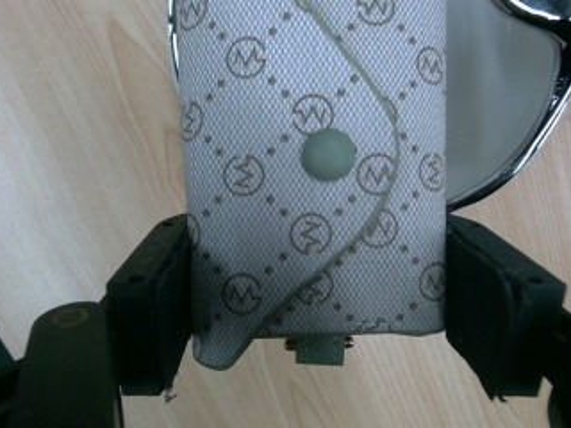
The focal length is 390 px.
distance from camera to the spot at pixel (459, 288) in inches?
around 3.1 in
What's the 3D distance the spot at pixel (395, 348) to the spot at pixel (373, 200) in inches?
around 7.8 in
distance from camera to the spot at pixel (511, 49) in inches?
around 4.3 in
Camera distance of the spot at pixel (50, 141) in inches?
around 7.6 in
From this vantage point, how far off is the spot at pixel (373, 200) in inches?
around 2.9 in
